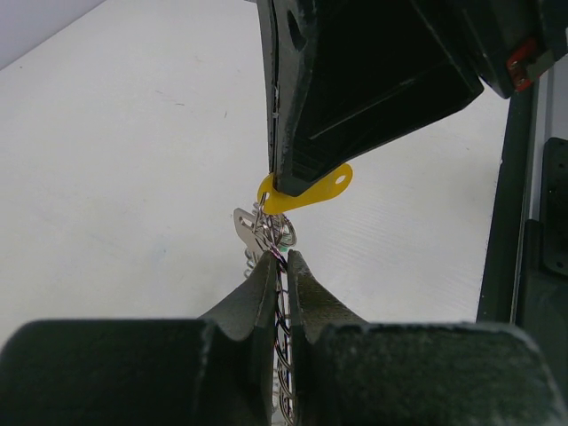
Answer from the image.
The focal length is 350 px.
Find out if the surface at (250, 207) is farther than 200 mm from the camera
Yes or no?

yes

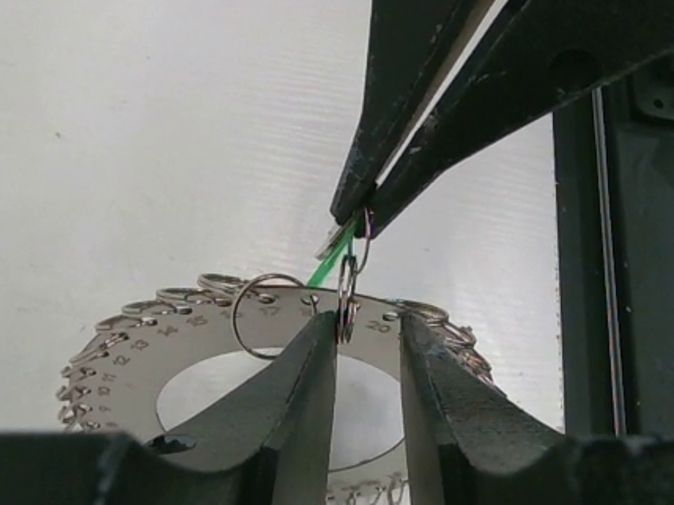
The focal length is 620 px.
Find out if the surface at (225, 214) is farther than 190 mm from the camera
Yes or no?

yes

